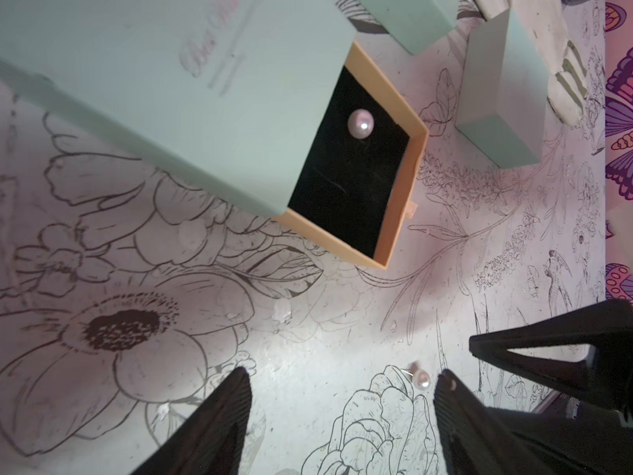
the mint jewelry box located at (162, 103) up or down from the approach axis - Up
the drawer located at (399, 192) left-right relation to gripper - Right
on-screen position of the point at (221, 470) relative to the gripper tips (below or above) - Below
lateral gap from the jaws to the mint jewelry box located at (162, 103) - 2.3 inches left
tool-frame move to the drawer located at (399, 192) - 1.3 inches right, 1.4 inches up, 3.6 inches forward
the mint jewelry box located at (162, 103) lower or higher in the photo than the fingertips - Higher
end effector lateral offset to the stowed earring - 0.3 inches right
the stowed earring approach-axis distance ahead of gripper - 3.3 inches
